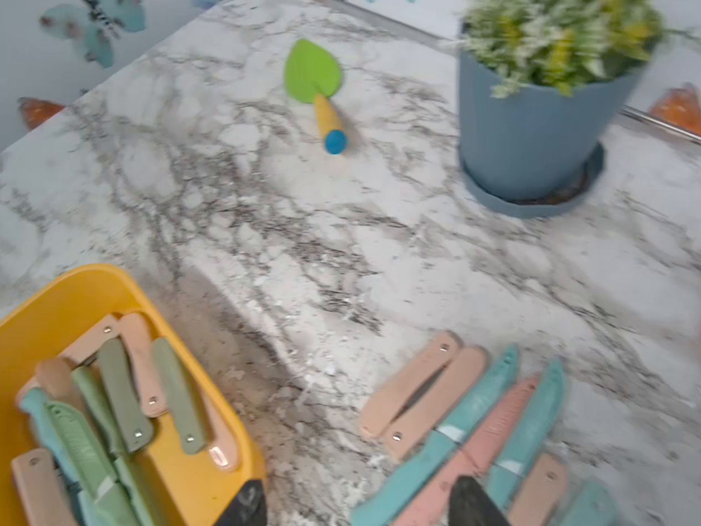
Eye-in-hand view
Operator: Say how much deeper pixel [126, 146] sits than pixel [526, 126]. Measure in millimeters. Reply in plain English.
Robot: The gap is 192 millimeters.
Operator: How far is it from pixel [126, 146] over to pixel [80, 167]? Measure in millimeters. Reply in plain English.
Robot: Roughly 59 millimeters in a straight line.
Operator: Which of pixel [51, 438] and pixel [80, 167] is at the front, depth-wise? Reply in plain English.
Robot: pixel [51, 438]
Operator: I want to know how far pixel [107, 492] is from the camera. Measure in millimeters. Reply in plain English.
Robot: Around 248 millimeters.
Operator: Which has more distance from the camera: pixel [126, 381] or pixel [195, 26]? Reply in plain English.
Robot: Pixel [195, 26] is deeper.
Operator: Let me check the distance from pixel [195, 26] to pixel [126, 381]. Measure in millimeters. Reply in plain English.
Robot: Around 507 millimeters.
